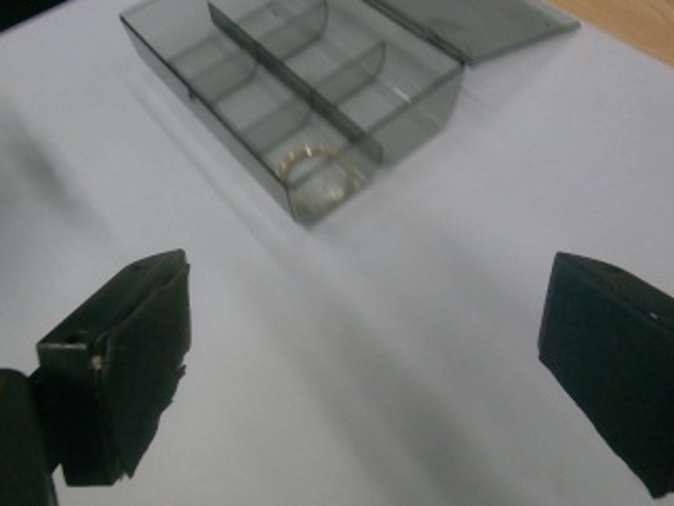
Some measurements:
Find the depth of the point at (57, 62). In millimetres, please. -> It's about 336 millimetres away.
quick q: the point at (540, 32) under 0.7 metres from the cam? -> Yes.
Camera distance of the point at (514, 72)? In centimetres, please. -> 30.6 centimetres, roughly.
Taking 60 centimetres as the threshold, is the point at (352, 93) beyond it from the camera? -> No.
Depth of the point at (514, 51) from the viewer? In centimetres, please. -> Estimated at 31.4 centimetres.
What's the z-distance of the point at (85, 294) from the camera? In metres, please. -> Its depth is about 0.246 metres.
